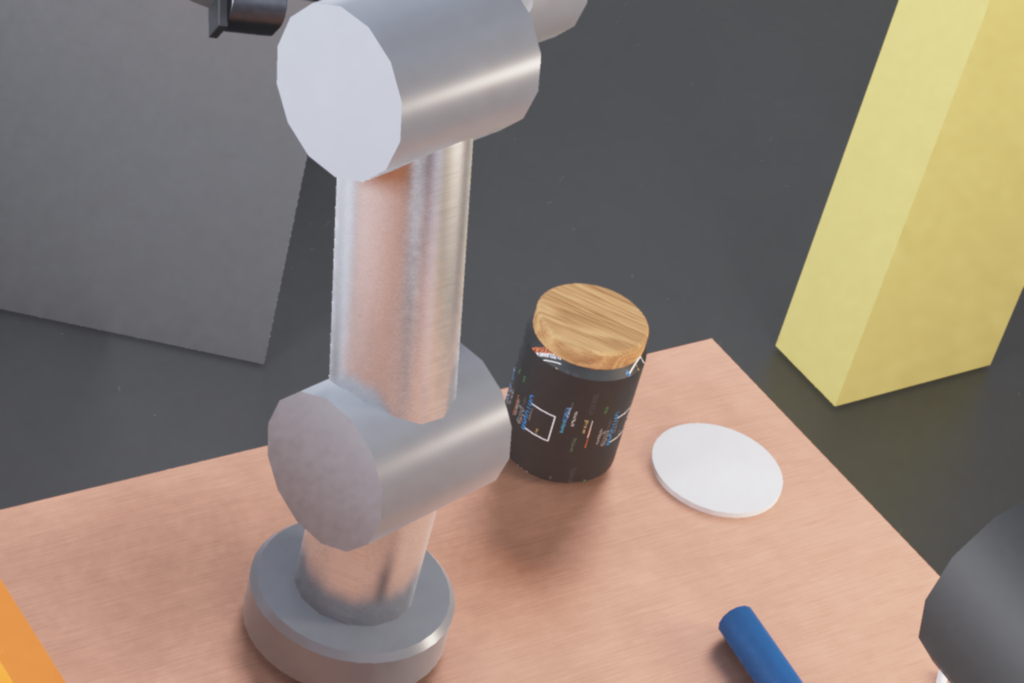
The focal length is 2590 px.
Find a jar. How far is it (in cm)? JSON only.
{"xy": [575, 382], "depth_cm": 165.5}
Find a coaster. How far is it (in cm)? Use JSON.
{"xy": [716, 470], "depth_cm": 175.3}
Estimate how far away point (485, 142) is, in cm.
320.9
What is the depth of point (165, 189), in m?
2.640
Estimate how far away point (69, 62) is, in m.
2.556
